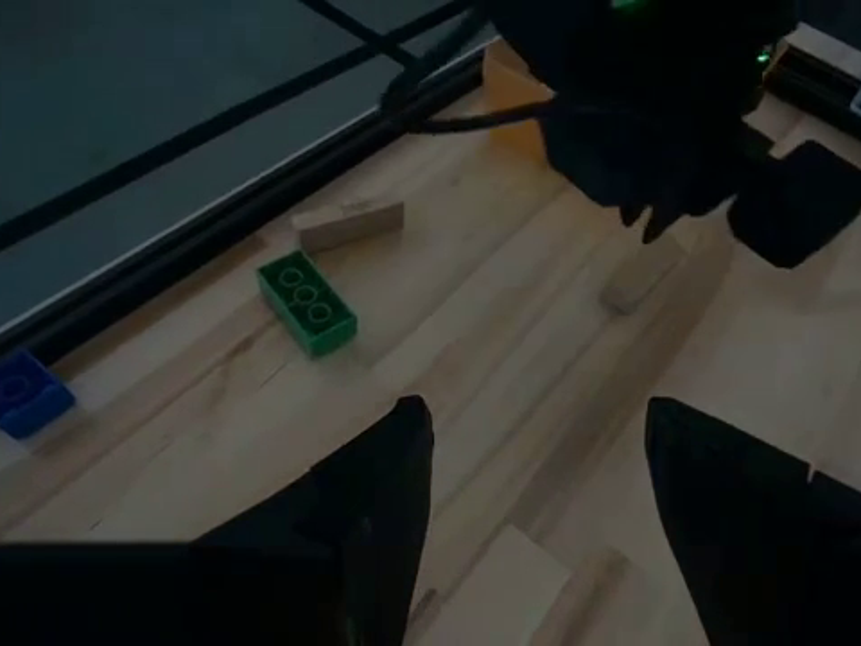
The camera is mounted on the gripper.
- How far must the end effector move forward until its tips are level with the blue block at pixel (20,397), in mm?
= 160
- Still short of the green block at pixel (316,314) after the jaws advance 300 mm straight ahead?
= No.
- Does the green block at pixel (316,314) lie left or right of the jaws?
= left
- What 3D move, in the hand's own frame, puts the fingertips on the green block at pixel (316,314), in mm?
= left: 117; down: 56; forward: 234
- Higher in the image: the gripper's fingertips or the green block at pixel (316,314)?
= The green block at pixel (316,314).
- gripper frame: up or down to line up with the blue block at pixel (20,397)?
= down
